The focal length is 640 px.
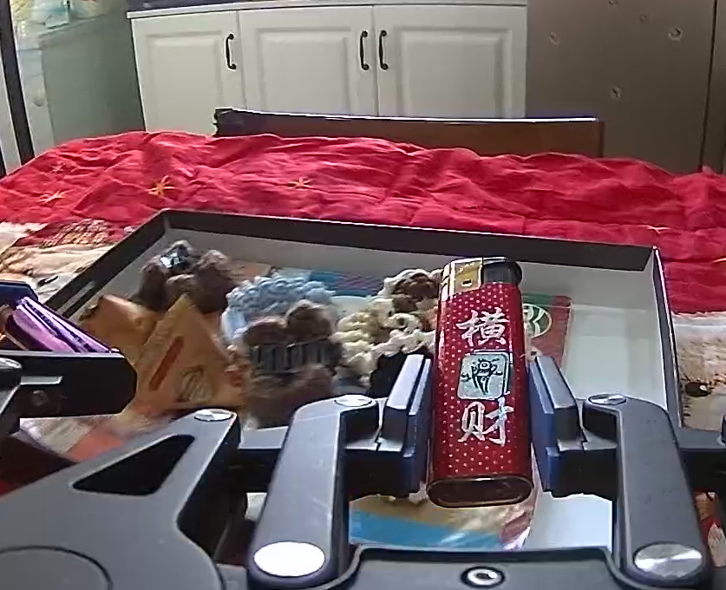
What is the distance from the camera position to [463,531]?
9.05 inches

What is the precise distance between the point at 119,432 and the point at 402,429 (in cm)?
23.5

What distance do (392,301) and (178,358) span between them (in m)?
0.106

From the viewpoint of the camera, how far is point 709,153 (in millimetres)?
1206

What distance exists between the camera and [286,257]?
40.8cm

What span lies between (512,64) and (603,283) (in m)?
1.425

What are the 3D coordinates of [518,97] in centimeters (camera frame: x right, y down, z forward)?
(41.1, -53.0, 164.6)

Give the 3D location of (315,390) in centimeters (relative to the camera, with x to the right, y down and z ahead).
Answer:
(-2.1, 4.1, 27.6)

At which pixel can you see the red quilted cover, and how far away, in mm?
[400, 181], 524 mm

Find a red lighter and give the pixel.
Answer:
(482,381)

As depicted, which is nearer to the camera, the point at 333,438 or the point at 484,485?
the point at 333,438

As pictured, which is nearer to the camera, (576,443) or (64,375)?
(576,443)

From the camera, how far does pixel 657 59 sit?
115.8 cm

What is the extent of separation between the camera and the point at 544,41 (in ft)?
4.050

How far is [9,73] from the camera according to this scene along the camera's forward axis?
1.668 metres

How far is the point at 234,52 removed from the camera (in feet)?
6.199

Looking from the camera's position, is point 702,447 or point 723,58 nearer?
point 702,447

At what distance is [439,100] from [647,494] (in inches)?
69.79

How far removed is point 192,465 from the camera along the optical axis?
0.079 m
